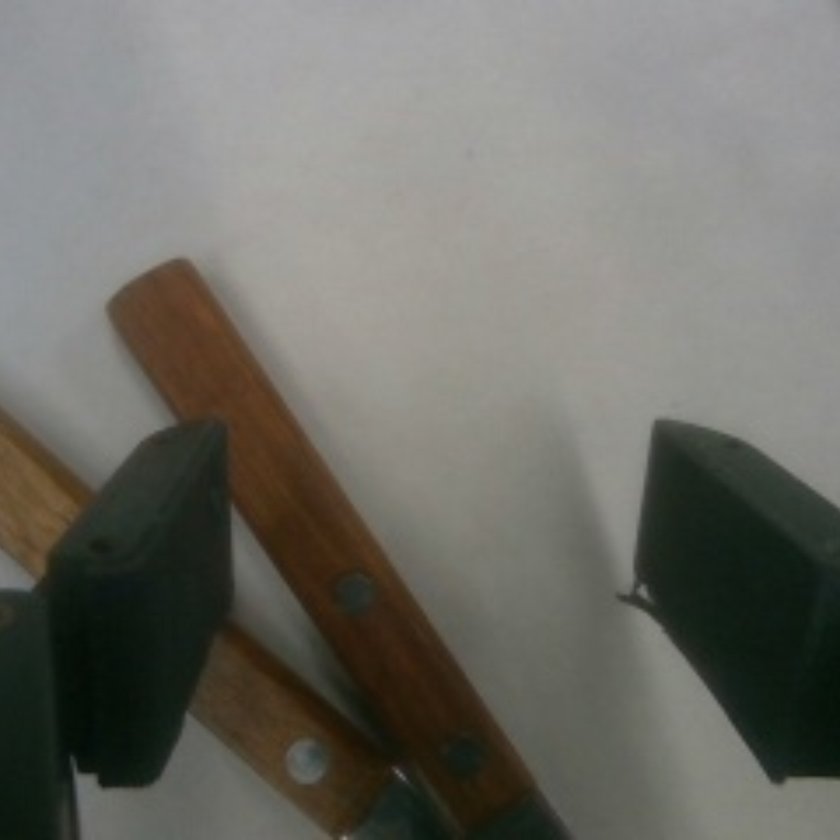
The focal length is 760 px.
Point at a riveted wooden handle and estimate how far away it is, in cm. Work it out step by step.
Pixel: (173, 323)
Endpoints: (282, 570), (361, 518)
Span in the image = sqrt((361 - 282)**2 + (570 - 518)**2) = 95 px
Actual span ~ 1.4 cm
Distance = focal length * actual span / span in the image = 760 * 1.4 / 95 = 11.2 cm
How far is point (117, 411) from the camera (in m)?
0.130
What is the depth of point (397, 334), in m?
0.130
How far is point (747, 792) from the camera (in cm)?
11.7
